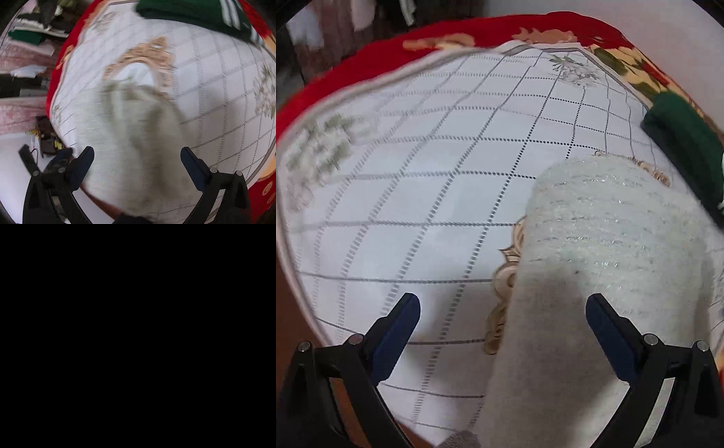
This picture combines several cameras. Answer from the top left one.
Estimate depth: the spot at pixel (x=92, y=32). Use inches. 18.3 inches
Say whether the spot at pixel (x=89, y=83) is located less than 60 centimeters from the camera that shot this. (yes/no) Yes
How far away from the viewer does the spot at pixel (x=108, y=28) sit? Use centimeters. 40.7 centimeters
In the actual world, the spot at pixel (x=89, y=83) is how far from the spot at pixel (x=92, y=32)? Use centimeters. 38.7 centimeters
